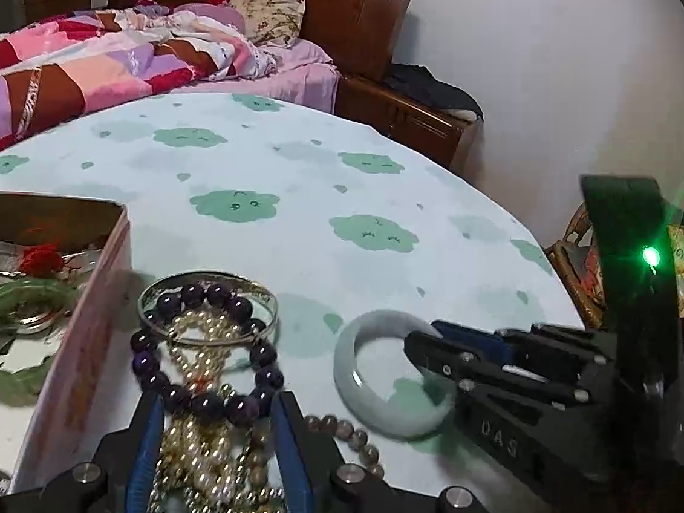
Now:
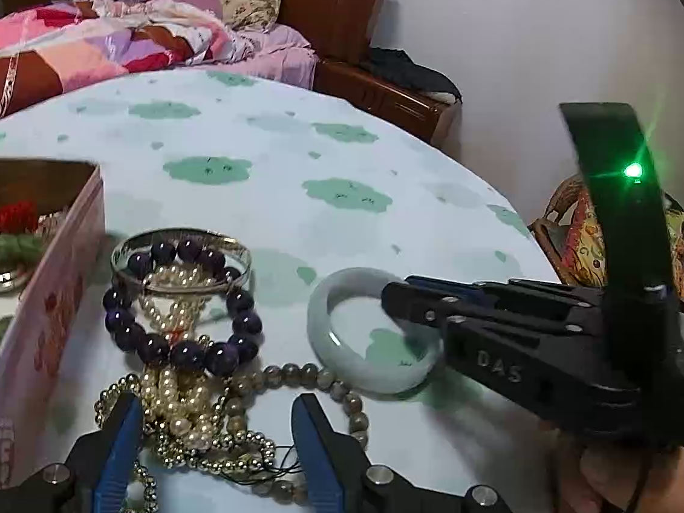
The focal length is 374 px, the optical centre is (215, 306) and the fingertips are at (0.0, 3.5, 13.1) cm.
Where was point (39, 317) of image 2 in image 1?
[70, 372]
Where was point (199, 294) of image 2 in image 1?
[225, 346]
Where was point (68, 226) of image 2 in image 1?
[97, 274]
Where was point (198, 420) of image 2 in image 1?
[222, 471]
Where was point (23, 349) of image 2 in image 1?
[55, 410]
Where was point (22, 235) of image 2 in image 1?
[49, 278]
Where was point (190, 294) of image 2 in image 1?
[215, 346]
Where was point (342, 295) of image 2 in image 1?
[369, 336]
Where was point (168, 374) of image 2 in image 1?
[191, 425]
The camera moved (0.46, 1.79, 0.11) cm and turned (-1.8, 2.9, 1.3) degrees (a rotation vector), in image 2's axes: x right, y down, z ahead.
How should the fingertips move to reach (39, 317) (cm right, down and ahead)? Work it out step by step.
Same point in image 1: (70, 372)
Lens distortion: too large to triangulate
Depth: about 12.4 cm
Right of the camera: about -6.3 cm
Down from the camera: about 0.4 cm
From the fingertips = (right, down, depth) - fingertips = (-6.3, 0.4, 12.4) - (0.0, 3.5, 13.1) = (-6.3, -3.1, -0.7) cm
Is that point where the fingertips would close? no
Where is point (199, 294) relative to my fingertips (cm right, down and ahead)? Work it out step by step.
Same point in image 1: (225, 346)
Lens distortion: small
Without the rotation = (225, 346) rotated by (1.8, -2.9, -1.3) degrees = (207, 334)
Shift in y = 334 - 294 = 40 px
Pixels from centre = 334 - 306 = 28 px
Depth = (focal length * move down - pixels from centre * move ahead) / shift = (374 * 1.79 - 28 * 0.11) / 40 = (669.46 - 3.08) / 40 = 666.38 / 40 = 16.7 cm
Right of the camera = (x - centre x) * depth / focal length = (199 - 215) * 16.7 / 374 = -0.7 cm
Down from the camera = (y - centre y) * depth / focal length = (294 - 306) * 16.7 / 374 = -0.5 cm
From the fingertips = (right, down, depth) - fingertips = (-0.7, -0.5, 16.7) - (0.0, 3.5, 13.1) = (-0.7, -4.0, 3.6) cm
Is that point where the fingertips would close? no
